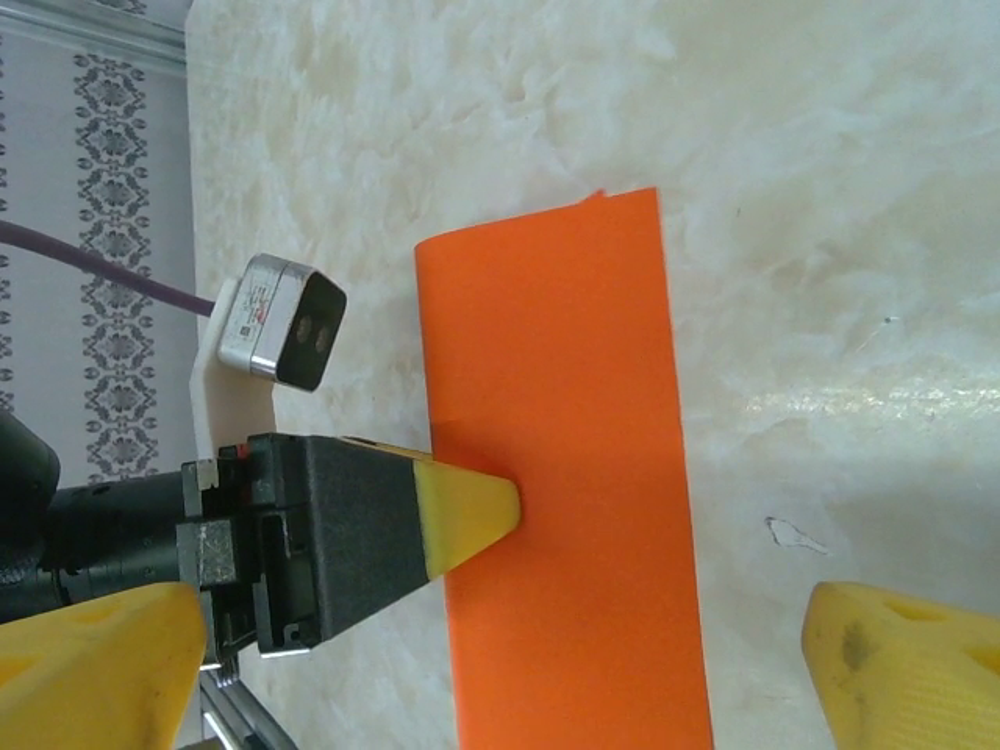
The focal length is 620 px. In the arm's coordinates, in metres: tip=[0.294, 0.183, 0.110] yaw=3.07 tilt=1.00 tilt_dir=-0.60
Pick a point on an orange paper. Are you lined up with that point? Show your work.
Orange paper: pixel (547, 316)
Going straight down, the gripper lands at: (822, 519)
Gap right in the picture ≈ -0.080 m
Gap up in the picture ≈ 0.056 m
Picture right, in the arm's axes = (cos(yaw), sin(yaw)) = (cos(3.07), sin(3.07)) = (-0.997, 0.072)
Picture up, in the arm's axes = (-sin(yaw), cos(yaw)) = (-0.072, -0.997)
Move = gap right × picture right + gap up × picture up = -0.080 × (-0.997, 0.072) + 0.056 × (-0.072, -0.997) = (0.076, -0.062) m
New position = tip + move = (0.294, 0.183) + (0.076, -0.062) = (0.370, 0.121) m
Distance to move = √(0.076² + (-0.062)²) = 0.098 m
Lined up (within 0.02 m)? 0.098 ≥ 0.02, so no
